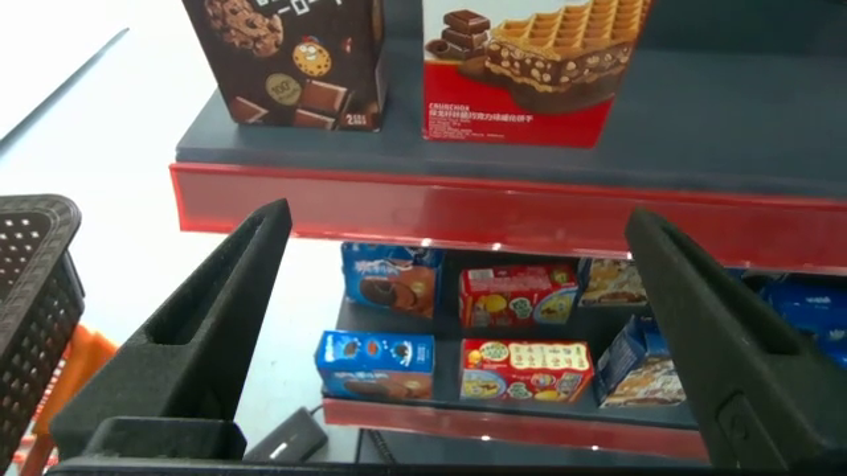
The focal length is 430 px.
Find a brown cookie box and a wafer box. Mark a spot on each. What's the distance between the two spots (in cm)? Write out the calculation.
Brown cookie box: pixel (286, 60), depth ~ 22.8 cm
Wafer box: pixel (522, 66), depth ~ 21.1 cm
Offset in the image plane ~ 12.1 cm
Depth offset = 22.8 - 21.1 = 1.7 cm
Total distance = sqrt(offset in the image plane**2 + depth offset**2) = sqrt(12.1**2 + 1.7**2) = 12.2 cm
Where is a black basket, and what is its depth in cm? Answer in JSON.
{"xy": [32, 304], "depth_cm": 25.8}
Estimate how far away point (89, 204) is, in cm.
156.3
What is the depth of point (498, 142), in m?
0.248
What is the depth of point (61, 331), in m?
0.310
